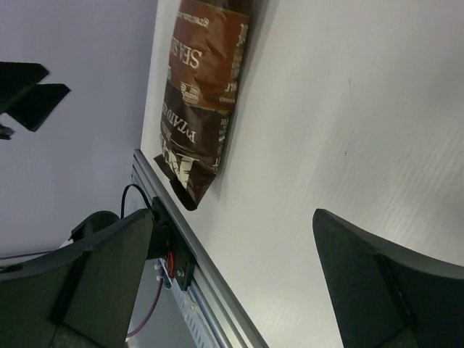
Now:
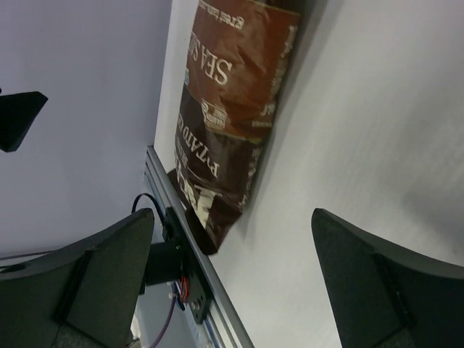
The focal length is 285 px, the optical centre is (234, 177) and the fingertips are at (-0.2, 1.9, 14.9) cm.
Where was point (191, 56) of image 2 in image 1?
[172, 53]
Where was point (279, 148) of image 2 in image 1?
[241, 121]
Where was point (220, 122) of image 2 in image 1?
[195, 97]
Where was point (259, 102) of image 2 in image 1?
[224, 81]
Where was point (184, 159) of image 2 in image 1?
[168, 134]
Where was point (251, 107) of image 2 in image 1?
[217, 85]
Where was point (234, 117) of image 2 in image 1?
[205, 93]
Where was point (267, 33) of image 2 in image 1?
[225, 29]
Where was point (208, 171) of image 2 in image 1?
[187, 140]
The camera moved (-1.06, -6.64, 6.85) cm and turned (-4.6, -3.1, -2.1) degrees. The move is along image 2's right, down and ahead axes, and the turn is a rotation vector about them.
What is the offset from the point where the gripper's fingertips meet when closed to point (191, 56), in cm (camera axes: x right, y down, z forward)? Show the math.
Same point in image 1: (172, 53)
Lens distortion: small
Without the rotation = (172, 53) rotated by (4.6, 3.1, 2.1) degrees = (191, 24)
Shift in y = 24 − 56 = -32 px
Pixels from centre = 24 − 177 = -153 px
Depth = (focal length × move down − pixels from centre × move ahead) ÷ shift = (285 × (-6.64) − (-153) × 6.85) ÷ (-32) = (-1892.4 − (-1048.05)) ÷ (-32) = -844.35 ÷ (-32) = 26.4 cm
Right of the camera = (x − centre x) × depth ÷ focal length = (191 − 234) × 26.4 ÷ 285 = -4.0 cm
Down from the camera = (y − centre y) × depth ÷ focal length = (56 − 177) × 26.4 ÷ 285 = -11.2 cm
Offset = (right, down, depth) − fingertips = (-4.0, -11.2, 26.4) − (-0.2, 1.9, 14.9) = (-3.8, -13.1, 11.5) cm
Would the fingertips close on that exact spot? no
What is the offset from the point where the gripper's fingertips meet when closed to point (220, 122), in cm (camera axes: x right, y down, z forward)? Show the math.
Same point in image 1: (195, 97)
Lens distortion: small
Without the rotation = (195, 97) rotated by (4.6, 3.1, 2.1) degrees = (213, 71)
Shift in y = 71 − 122 = -51 px
Pixels from centre = 71 − 177 = -106 px
Depth = (focal length × move down − pixels from centre × move ahead) ÷ shift = (285 × (-6.64) − (-106) × 6.85) ÷ (-51) = (-1892.4 − (-726.1)) ÷ (-51) = -1166.3 ÷ (-51) = 22.9 cm
Right of the camera = (x − centre x) × depth ÷ focal length = (220 − 234) × 22.9 ÷ 285 = -1.1 cm
Down from the camera = (y − centre y) × depth ÷ focal length = (122 − 177) × 22.9 ÷ 285 = -4.4 cm
Offset = (right, down, depth) − fingertips = (-1.1, -4.4, 22.9) − (-0.2, 1.9, 14.9) = (-0.9, -6.3, 8.0) cm
Would the fingertips close on that exact spot? no
